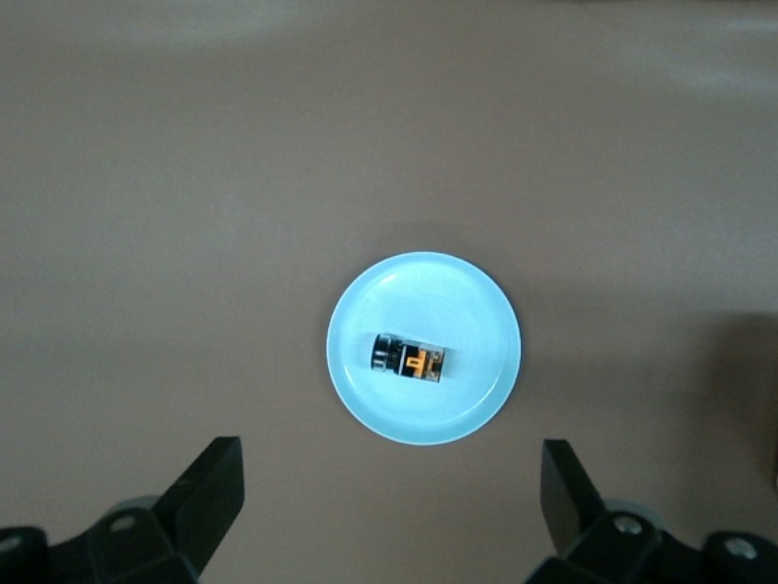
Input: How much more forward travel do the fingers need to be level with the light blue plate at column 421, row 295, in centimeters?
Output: 33.8 centimeters.
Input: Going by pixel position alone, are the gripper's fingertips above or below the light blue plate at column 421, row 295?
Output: Below.
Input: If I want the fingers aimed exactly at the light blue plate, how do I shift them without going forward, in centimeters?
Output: Right: 0.7 centimeters, then up: 1.2 centimeters.
